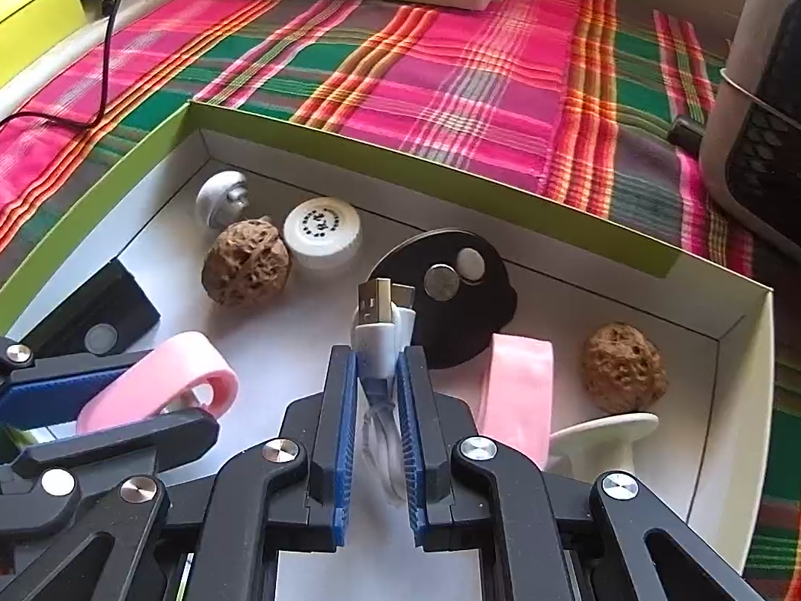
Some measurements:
Operator: Depth of the white round cap at pixel (x=322, y=230) from the viewer? Measure in m. Number only.
Robot: 0.155
Operator: Could you tell me the width of the white round cap at pixel (x=322, y=230)? Measure in m. Number only.
Robot: 0.026
Operator: How far off is the box at pixel (x=15, y=24) from whoever took this picture? Measure in m. Number only.
Robot: 0.321
